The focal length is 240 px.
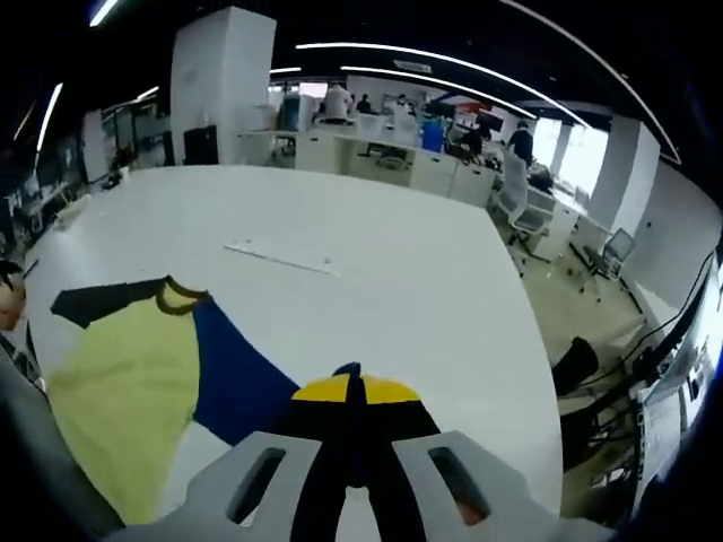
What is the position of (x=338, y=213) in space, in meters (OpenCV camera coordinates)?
(-0.052, -0.165, 0.667)

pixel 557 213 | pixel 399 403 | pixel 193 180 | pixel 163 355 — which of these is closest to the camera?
pixel 399 403

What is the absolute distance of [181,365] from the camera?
25.8 centimetres

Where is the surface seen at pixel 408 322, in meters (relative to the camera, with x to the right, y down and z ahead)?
(0.086, 0.084, 0.388)

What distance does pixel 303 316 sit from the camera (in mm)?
376

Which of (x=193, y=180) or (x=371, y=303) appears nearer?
(x=371, y=303)

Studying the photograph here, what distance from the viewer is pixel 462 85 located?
3.805 meters

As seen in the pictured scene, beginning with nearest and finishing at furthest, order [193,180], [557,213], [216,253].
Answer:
[216,253], [193,180], [557,213]

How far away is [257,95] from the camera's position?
2350 millimetres

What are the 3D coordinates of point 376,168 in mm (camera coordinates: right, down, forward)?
(348, -1787, 3875)

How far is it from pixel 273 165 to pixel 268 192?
2980 mm

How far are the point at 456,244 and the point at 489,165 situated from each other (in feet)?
6.255

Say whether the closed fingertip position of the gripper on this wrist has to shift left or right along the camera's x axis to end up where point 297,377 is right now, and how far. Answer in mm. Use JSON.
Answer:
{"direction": "left", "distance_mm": 90}

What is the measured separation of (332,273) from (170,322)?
32.5 cm

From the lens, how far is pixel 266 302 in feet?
1.277

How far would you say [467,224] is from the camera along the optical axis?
727mm

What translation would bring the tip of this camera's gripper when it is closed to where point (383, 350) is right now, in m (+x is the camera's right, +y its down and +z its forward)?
(0.029, 0.062, 0.214)

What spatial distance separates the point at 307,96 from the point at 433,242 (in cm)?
209.3

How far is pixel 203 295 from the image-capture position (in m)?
0.367

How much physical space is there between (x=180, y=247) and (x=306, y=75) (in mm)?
6257

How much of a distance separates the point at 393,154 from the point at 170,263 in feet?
15.218

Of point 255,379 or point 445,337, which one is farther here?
point 445,337

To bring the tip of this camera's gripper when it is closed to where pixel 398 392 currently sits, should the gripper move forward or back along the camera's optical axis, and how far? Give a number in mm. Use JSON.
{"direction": "back", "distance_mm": 37}

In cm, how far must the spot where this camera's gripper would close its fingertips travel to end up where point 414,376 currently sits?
21.7

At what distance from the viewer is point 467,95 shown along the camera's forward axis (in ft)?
12.923

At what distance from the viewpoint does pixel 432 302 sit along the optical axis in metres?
0.432
